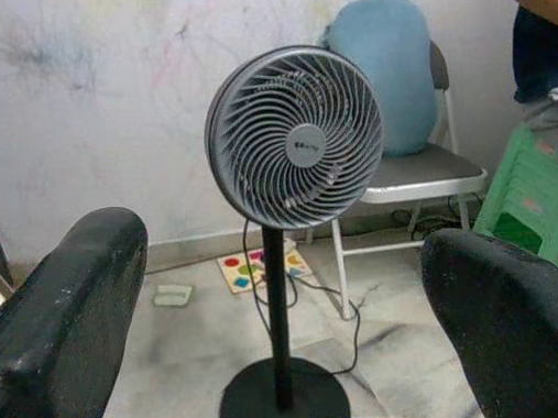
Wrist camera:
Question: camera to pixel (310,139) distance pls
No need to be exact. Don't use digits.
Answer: sixty-two centimetres

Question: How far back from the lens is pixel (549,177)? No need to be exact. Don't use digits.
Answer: ninety-nine centimetres

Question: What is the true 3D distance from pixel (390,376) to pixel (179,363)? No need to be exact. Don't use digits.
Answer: fifty-two centimetres

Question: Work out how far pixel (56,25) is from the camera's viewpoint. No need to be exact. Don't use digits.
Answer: one hundred sixteen centimetres

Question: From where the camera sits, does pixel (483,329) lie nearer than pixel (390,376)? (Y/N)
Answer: Y

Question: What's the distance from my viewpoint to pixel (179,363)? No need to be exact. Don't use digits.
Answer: one hundred twelve centimetres

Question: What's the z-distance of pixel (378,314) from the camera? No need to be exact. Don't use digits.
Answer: one hundred twenty-eight centimetres

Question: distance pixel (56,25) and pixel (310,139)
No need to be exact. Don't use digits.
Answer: ninety-one centimetres

